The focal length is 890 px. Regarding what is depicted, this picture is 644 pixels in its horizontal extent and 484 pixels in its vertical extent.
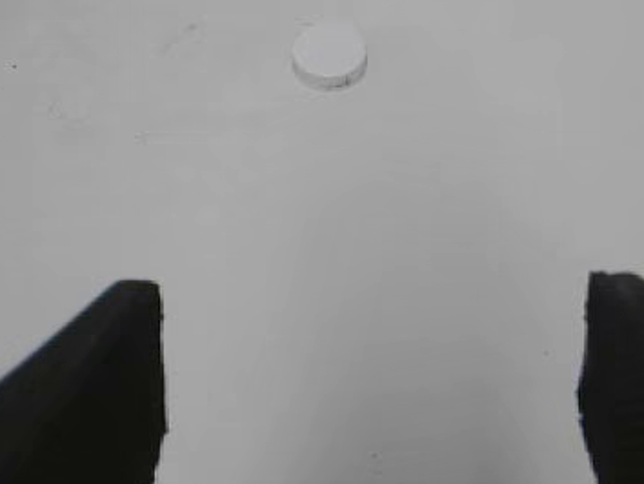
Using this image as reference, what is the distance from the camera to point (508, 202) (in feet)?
1.376

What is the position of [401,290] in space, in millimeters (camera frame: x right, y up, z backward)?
(35, -21, -395)

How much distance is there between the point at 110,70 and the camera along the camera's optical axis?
1.528 ft

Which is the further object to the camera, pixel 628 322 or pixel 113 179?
pixel 113 179

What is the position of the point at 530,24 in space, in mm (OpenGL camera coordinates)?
(116, 121, -483)

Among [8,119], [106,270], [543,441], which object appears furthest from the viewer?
[8,119]

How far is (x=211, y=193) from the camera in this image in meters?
0.423

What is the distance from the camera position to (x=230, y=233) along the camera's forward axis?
412mm

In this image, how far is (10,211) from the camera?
0.419m

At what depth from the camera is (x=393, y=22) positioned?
48.4 centimetres

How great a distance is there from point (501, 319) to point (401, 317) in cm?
4.3

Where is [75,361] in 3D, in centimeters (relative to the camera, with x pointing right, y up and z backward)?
(-2.6, -1.2, -9.8)

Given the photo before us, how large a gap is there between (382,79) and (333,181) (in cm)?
7.1

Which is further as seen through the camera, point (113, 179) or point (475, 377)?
point (113, 179)

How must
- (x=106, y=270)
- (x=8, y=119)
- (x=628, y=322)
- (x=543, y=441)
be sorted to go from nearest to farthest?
(x=628, y=322), (x=543, y=441), (x=106, y=270), (x=8, y=119)

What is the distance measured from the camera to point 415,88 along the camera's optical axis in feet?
1.502

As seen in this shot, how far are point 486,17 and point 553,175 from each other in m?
0.112

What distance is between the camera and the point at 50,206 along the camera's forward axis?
1.379 ft

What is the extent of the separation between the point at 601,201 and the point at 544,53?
0.098 meters

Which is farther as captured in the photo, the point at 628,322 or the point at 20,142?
the point at 20,142

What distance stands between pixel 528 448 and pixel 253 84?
22.5 centimetres

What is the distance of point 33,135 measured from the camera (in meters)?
0.443

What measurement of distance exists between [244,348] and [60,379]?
28.9cm
